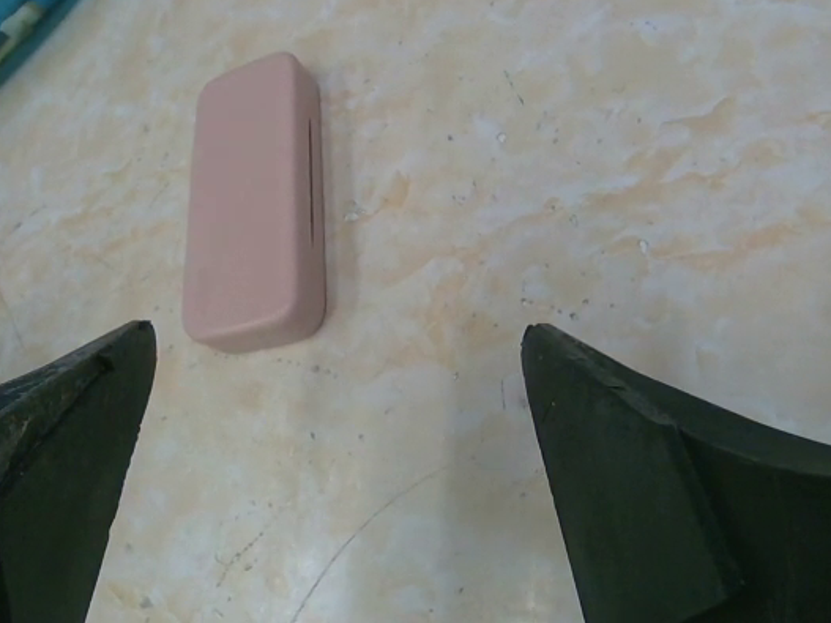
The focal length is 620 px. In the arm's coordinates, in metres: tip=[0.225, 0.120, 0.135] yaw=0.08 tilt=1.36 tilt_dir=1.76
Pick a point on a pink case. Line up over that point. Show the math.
Pink case: at (254, 286)
Spot straight below the gripper: (486, 425)
Offset right in the image ≈ -0.096 m
Offset up in the image ≈ 0.068 m
Image right, in the arm's axes = (cos(yaw), sin(yaw)) = (cos(0.08), sin(0.08)) = (0.997, 0.080)
Image up, in the arm's axes = (-sin(yaw), cos(yaw)) = (-0.080, 0.997)
Move = offset right · image right + offset up · image up = -0.096 · (0.997, 0.080) + 0.068 · (-0.080, 0.997) = (-0.101, 0.060) m
New position = tip + move = (0.225, 0.120) + (-0.101, 0.060) = (0.124, 0.180) m
Length of the move = √((-0.101)² + 0.060²) = 0.117 m
Lined up already (within 0.02 m)? 0.117 ≥ 0.02, so no
